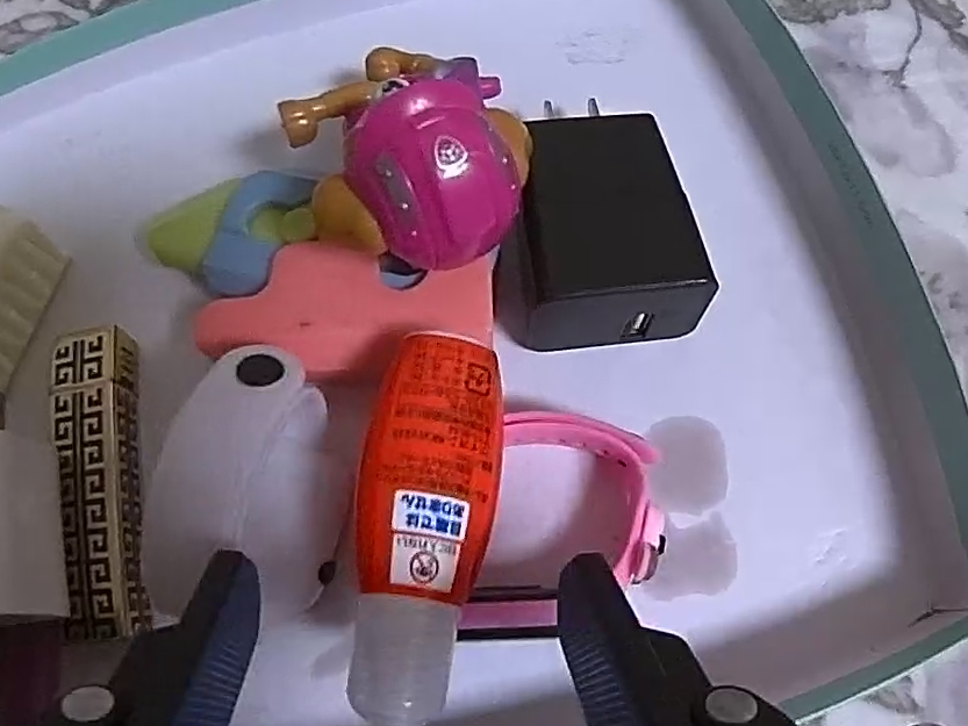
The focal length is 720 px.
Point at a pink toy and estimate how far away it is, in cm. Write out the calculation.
Location: (327, 308)
Edges: (200, 311), (492, 311)
Size in pixels = 492 - 200 = 292 px
Real size ≈ 6.8 cm
Distance = focal length * real size / size in pixels = 720 * 6.8 / 292 = 16.8 cm
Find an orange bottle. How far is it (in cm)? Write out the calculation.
Location: (430, 471)
Edges: (355, 522), (487, 541)
Size in pixels = sqrt((487 - 355)^2 + (541 - 522)^2) = 133 px
Real size ≈ 2.5 cm
Distance = focal length * real size / size in pixels = 720 * 2.5 / 133 = 13.5 cm
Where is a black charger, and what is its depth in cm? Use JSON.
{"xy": [604, 260], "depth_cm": 14.8}
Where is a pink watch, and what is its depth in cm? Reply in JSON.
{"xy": [501, 612], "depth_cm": 13.8}
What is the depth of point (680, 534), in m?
0.16
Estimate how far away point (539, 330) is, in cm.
16.2
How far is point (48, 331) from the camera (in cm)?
19.2
